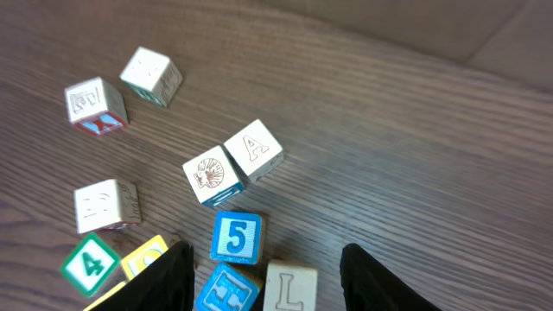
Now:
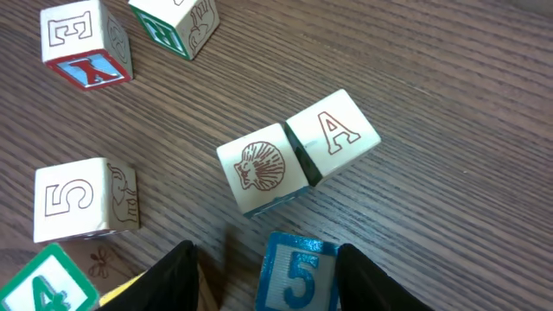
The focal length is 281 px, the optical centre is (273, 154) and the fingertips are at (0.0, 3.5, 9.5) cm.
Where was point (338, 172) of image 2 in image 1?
[263, 171]
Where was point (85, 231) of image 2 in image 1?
[108, 224]
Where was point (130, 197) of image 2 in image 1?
[133, 202]
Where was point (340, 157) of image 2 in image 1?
[257, 162]
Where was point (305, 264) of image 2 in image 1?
[239, 227]
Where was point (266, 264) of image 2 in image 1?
[216, 231]
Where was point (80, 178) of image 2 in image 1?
[102, 193]
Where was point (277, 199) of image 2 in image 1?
[220, 192]
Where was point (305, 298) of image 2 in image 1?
[240, 246]
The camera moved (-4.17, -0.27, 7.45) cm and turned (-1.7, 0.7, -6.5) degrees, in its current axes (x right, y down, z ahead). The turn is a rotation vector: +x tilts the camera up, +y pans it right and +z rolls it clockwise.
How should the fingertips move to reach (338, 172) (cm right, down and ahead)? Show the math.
Match in image 1: (263, 171)
Lens distortion: small
Without the rotation = (263, 171) rotated by (1.7, -0.7, 6.5) degrees = (258, 161)
Disparity in x = 258 − 338 = -80 px
Pixels from centre = 258 − 273 = -15 px
Depth = (focal length × move right − pixels from centre × move ahead) / disparity = (281 × (-4.17) − (-15) × 7.45) / (-80) = (-1171.77 − (-111.75)) / (-80) = -1060.02 / (-80) = 13.3 cm
Right of the camera = (x − centre x) × depth / focal length = (338 − 273) × 13.3 / 281 = 3.1 cm
Down from the camera = (y − centre y) × depth / focal length = (172 − 154) × 13.3 / 281 = 0.9 cm
Offset = (right, down, depth) − fingertips = (3.1, 0.9, 13.3) − (0.0, 3.5, 9.5) = (3.1, -2.6, 3.8) cm
Would the fingertips close on that exact spot? no
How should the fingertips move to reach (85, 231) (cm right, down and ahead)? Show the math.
Match in image 1: (108, 224)
Lens distortion: small
Without the rotation = (108, 224) rotated by (1.7, -0.7, 6.5) degrees = (98, 196)
Disparity in y = 196 − 231 = -35 px
Pixels from centre = 196 − 154 = 42 px
Depth = (focal length × move down − pixels from centre × move ahead) / disparity = (281 × (-0.27) − 42 × 7.45) / (-35) = (-75.87 − 312.9) / (-35) = -388.77 / (-35) = 11.1 cm
Right of the camera = (x − centre x) × depth / focal length = (85 − 273) × 11.1 / 281 = -7.4 cm
Down from the camera = (y − centre y) × depth / focal length = (231 − 154) × 11.1 / 281 = 3.0 cm
Offset = (right, down, depth) − fingertips = (-7.4, 3.0, 11.1) − (0.0, 3.5, 9.5) = (-7.4, -0.5, 1.6) cm
Would the fingertips close on that exact spot? no
